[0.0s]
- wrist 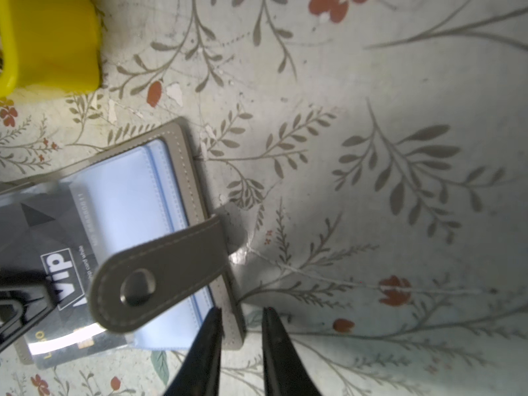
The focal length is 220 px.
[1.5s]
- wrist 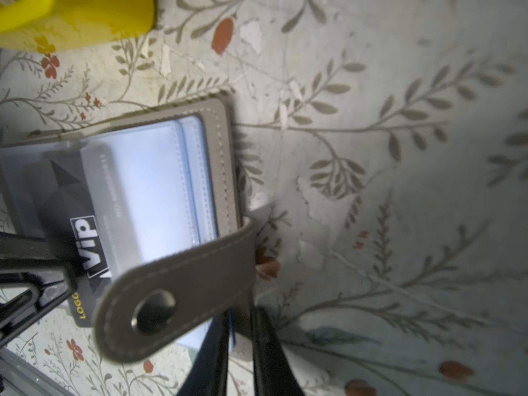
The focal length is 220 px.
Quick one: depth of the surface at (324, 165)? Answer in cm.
7.5
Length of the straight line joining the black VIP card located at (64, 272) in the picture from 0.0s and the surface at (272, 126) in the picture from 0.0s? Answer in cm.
13.0
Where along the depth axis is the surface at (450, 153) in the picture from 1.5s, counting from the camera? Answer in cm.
6.4
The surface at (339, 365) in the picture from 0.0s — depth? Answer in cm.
10.3
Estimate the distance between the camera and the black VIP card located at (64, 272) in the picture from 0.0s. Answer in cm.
11.0
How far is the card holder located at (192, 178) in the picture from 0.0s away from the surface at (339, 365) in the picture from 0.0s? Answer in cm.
10.1
